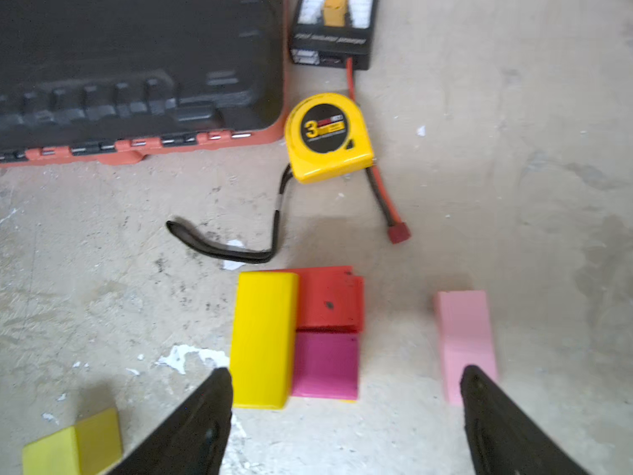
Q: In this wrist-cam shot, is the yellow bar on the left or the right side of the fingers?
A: Left.
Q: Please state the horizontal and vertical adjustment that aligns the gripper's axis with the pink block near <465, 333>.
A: Right: 7.4 centimetres and down: 4.7 centimetres.
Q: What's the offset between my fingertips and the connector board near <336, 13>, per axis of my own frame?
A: Left: 0.4 centimetres, up: 12.4 centimetres and forward: 21.3 centimetres.
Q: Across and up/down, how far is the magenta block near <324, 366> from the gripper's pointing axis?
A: Left: 1.0 centimetres and down: 4.0 centimetres.
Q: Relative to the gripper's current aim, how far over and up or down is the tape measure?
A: Left: 0.8 centimetres and up: 4.7 centimetres.
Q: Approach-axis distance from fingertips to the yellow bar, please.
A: 3.7 centimetres.
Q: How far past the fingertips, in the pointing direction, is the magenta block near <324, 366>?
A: 3.6 centimetres.
